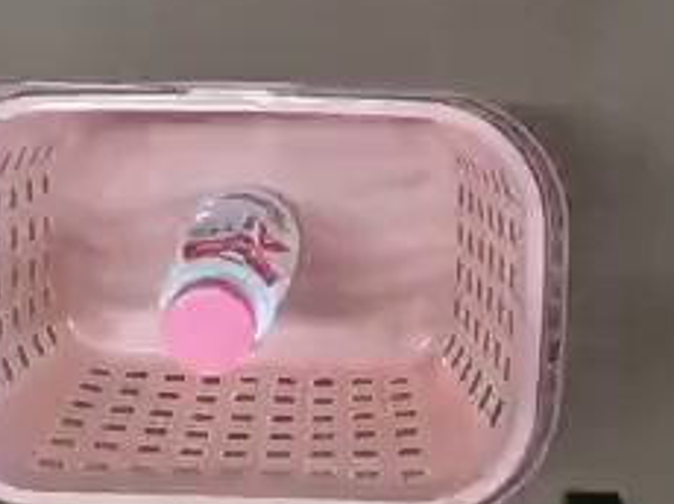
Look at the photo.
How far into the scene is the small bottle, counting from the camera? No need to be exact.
Relative to the camera, the small bottle sits at a depth of 20 inches.

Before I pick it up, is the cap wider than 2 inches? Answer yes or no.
no

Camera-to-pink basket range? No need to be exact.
The pink basket sits 25 inches from the camera.

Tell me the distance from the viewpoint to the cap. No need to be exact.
The depth of the cap is 19 inches.

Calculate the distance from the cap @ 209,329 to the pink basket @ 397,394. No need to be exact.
The pink basket @ 397,394 lies at a distance from the cap @ 209,329 of about 8 inches.

